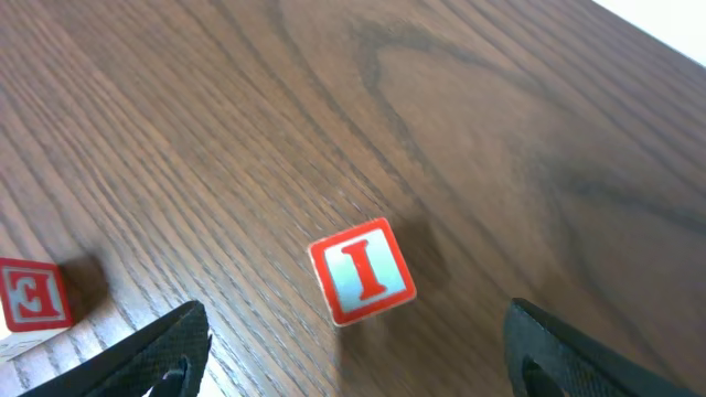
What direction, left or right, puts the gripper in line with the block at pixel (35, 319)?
Left
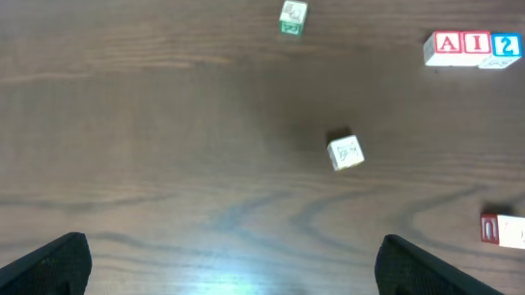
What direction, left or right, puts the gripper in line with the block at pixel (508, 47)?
Right
